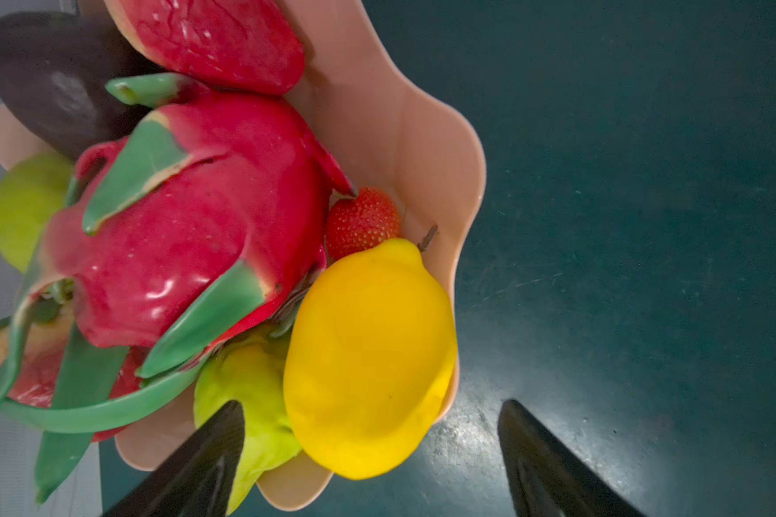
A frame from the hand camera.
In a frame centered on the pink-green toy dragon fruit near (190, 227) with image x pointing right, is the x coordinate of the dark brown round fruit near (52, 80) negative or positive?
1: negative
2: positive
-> 1
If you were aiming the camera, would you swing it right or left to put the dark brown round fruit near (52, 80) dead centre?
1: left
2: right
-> 1
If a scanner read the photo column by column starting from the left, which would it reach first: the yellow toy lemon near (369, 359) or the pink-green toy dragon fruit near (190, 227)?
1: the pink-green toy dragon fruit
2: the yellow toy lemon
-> 1
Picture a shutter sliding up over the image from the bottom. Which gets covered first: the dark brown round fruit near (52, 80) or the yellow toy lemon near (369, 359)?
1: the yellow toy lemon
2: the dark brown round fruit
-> 1
